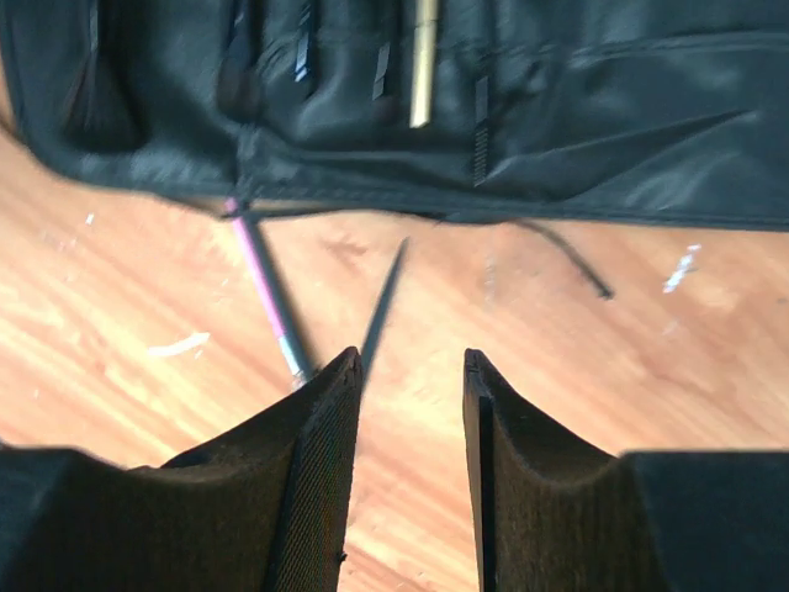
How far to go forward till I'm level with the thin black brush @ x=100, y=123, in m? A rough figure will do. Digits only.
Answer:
0.13
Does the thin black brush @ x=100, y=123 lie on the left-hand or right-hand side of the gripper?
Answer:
left
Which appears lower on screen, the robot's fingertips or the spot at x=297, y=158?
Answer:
the robot's fingertips
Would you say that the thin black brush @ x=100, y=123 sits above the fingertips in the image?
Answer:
yes
